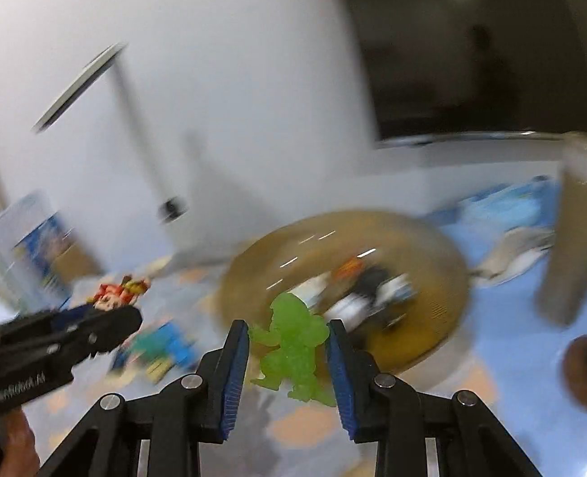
Q: What distance separates the surface at [300, 215] from the surface at [141, 364] (millimeters)?
A: 361 millimeters
Q: The surface at [367, 270] or the surface at [264, 72], farther from camera?
A: the surface at [264, 72]
Q: Compute the depth of the surface at [451, 215] in camera coordinates. Use millimeters.
A: 452 millimeters
Q: Tell me the distance between the camera and the surface at [478, 331]. Use millimeters.
A: 239 millimeters
Q: What is the distance between the camera and the surface at [228, 407] (millimeters)?
A: 71 millimeters
Q: What distance is the surface at [141, 364] from the camera at (millimeters)?
A: 301 millimeters
